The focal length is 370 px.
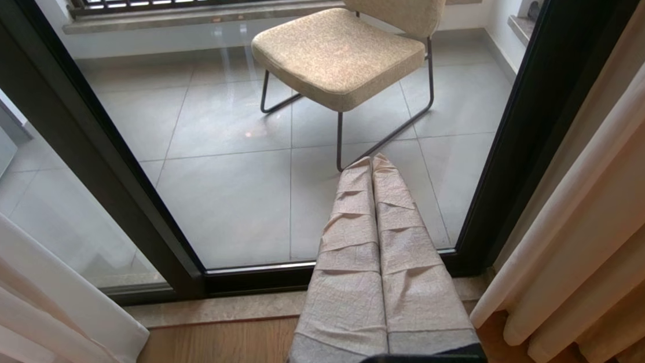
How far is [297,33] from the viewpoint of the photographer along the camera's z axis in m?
1.407

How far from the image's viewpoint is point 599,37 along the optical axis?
1.977 ft

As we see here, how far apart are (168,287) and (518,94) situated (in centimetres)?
106.2

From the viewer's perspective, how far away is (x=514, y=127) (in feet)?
2.469

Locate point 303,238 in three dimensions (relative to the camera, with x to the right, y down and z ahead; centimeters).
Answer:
(-6.0, 19.1, 122.0)

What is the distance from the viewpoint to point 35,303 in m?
0.746

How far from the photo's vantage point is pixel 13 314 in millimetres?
733

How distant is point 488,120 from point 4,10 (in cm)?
141.9

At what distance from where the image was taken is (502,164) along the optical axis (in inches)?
32.33

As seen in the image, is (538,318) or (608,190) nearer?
(608,190)

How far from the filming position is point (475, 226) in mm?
964

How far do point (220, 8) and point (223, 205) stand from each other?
91.8 centimetres

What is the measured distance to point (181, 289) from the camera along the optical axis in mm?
1101

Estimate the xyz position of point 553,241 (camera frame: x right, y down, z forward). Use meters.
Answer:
(0.465, 0.122, 0.731)

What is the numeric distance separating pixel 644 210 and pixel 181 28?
176.5 cm

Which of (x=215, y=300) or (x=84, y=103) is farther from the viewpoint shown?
(x=215, y=300)
